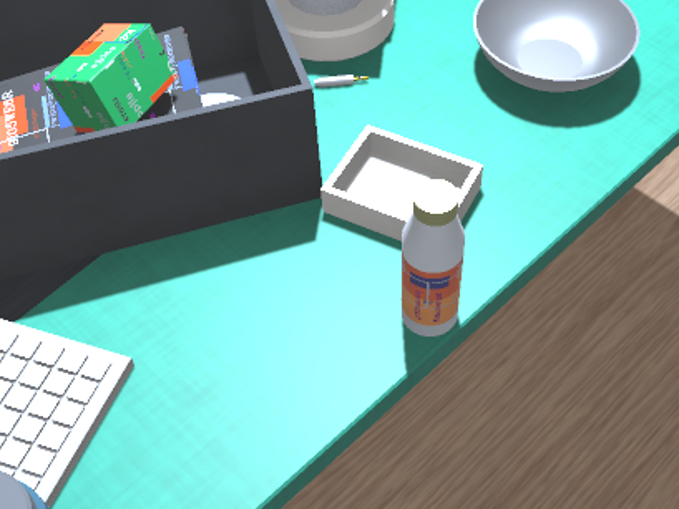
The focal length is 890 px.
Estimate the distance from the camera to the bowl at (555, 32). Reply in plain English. The bowl at (555, 32) lies at roughly 34.3 inches from the camera.
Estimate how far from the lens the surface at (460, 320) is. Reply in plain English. The surface at (460, 320) lies at roughly 26.5 inches from the camera.
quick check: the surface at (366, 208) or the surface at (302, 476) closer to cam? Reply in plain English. The nearer to the camera, of the surface at (366, 208) and the surface at (302, 476), is the surface at (302, 476).
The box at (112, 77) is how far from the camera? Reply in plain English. Seen from the camera, the box at (112, 77) lies at a depth of 26.8 inches.
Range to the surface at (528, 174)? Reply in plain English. Measured from the camera, the surface at (528, 174) is 30.1 inches away.
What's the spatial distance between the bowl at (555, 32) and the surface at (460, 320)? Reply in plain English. Measured point to point, the bowl at (555, 32) and the surface at (460, 320) are 14.1 inches apart.
